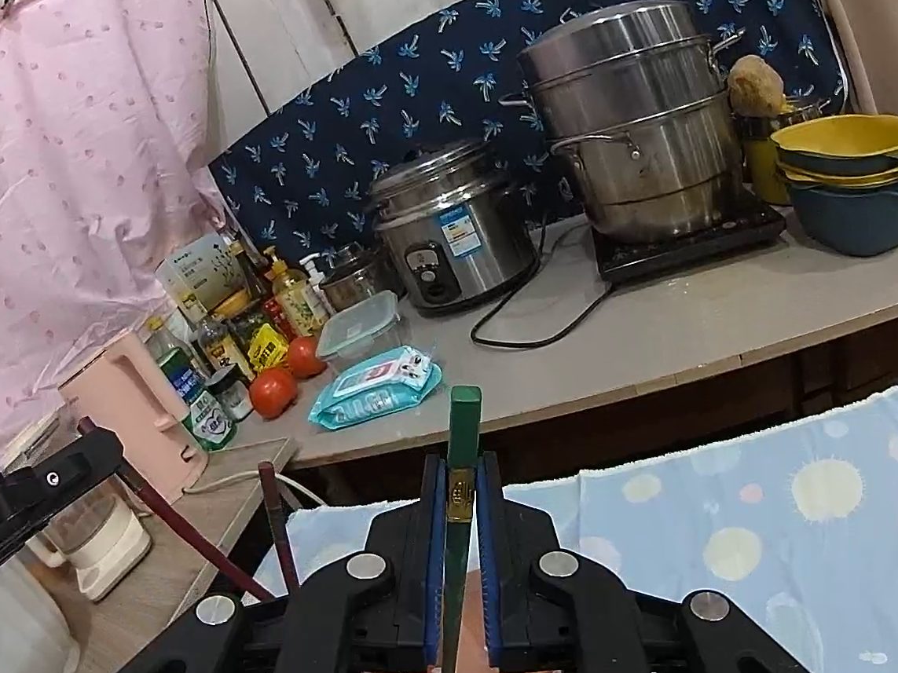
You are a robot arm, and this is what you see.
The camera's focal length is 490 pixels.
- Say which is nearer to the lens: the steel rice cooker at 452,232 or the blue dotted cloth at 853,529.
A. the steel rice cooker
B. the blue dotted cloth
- B. the blue dotted cloth
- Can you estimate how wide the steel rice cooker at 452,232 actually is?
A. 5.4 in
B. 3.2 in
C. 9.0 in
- C. 9.0 in
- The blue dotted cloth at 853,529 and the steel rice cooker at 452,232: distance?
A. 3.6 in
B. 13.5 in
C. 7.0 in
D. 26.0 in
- D. 26.0 in
